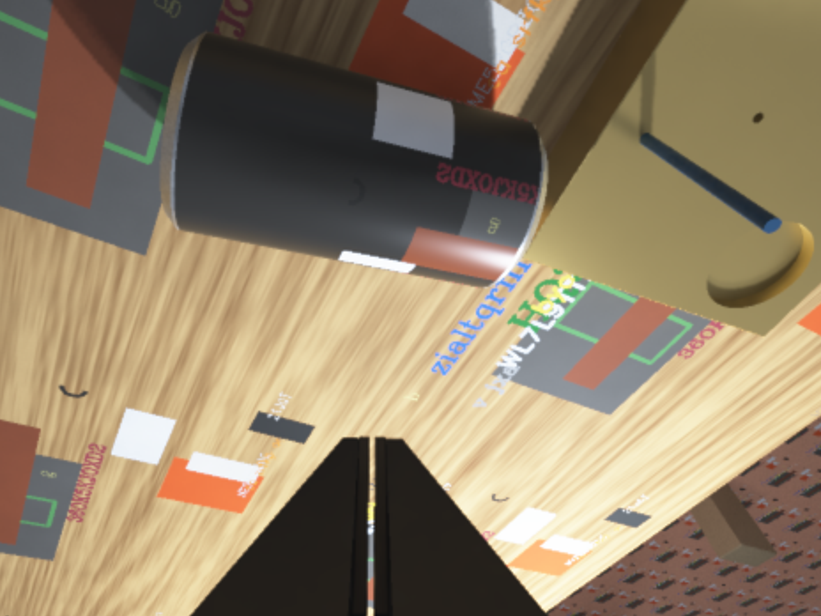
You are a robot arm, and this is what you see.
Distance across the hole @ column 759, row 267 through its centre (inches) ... 2
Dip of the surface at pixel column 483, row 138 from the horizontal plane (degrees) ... 59
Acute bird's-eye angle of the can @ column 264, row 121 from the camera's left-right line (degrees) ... 18
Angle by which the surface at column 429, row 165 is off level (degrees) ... 34
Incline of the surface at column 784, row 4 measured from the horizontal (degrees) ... 0
